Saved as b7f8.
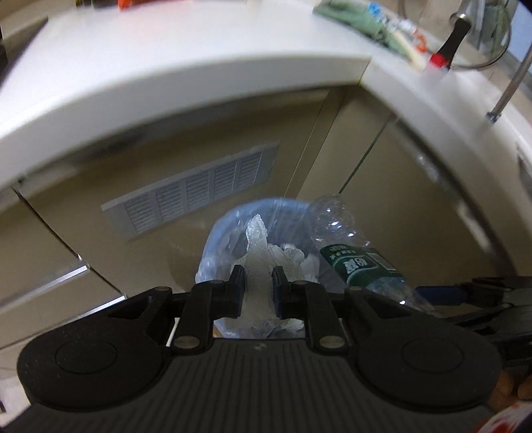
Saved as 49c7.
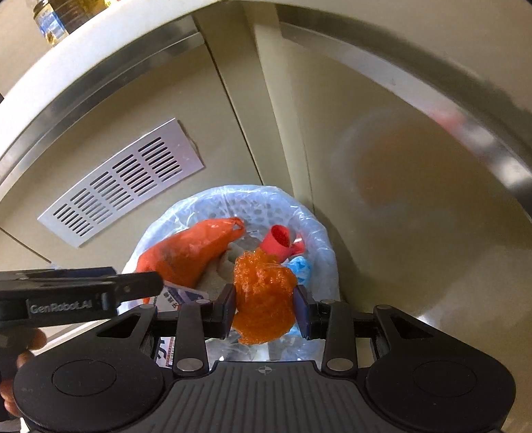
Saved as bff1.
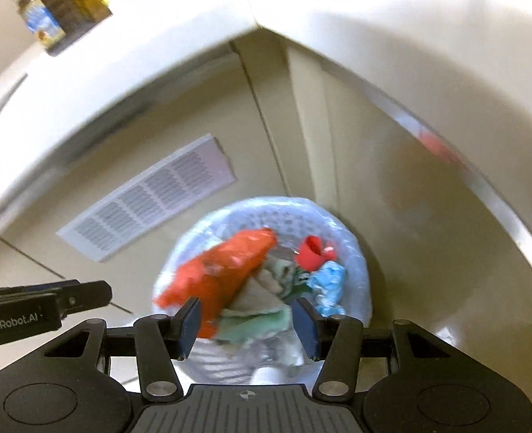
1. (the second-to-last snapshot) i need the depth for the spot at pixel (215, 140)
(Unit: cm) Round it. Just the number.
29
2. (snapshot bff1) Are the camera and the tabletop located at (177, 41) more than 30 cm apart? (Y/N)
N.
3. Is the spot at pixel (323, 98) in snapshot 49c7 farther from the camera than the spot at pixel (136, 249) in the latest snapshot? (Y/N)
N.
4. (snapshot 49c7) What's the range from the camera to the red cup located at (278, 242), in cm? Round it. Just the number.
27
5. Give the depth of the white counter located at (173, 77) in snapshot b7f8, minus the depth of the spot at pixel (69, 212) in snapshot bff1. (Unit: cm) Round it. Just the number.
-15
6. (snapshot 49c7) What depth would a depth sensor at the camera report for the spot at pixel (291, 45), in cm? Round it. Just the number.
16
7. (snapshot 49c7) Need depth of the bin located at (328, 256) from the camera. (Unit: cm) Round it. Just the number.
24
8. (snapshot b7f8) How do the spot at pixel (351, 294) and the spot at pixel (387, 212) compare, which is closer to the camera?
spot at pixel (351, 294)
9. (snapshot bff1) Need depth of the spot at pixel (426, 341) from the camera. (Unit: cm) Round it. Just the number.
7
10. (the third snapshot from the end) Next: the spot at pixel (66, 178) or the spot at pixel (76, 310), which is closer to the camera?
spot at pixel (66, 178)
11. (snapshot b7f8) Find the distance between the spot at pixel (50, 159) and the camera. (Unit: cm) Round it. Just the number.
12
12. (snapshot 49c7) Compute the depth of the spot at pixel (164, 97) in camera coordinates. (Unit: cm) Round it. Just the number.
23
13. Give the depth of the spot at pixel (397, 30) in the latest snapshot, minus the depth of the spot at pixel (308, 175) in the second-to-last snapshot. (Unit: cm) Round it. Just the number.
-19
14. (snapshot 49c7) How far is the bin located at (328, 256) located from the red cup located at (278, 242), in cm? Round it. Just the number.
6
